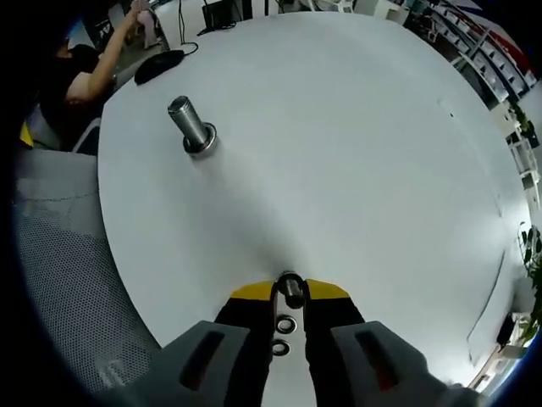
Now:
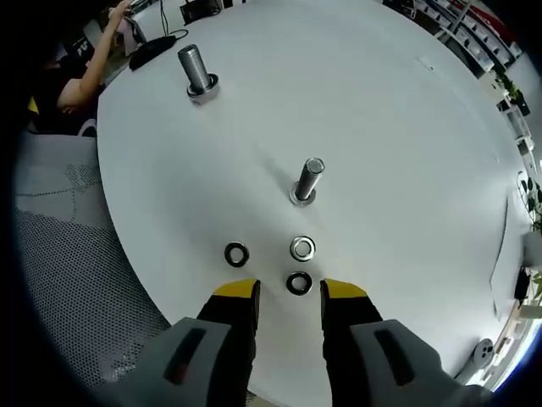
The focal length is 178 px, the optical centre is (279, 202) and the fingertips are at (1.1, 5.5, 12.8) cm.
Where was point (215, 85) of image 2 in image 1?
[213, 138]
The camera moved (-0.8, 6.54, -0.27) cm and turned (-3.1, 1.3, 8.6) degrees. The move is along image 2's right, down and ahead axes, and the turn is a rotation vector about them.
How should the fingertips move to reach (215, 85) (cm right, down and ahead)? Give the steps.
Same point in image 1: (213, 138)
Lens distortion: too large to triangulate
Estimated depth ≈ 14.7 cm
Right of the camera ≈ -6.6 cm
Down from the camera ≈ -12.1 cm
From the fingertips = (right, down, depth) − fingertips = (-6.6, -12.1, 14.7) − (1.1, 5.5, 12.8) = (-7.7, -17.6, 1.9) cm
Is that point where the fingertips would close? no
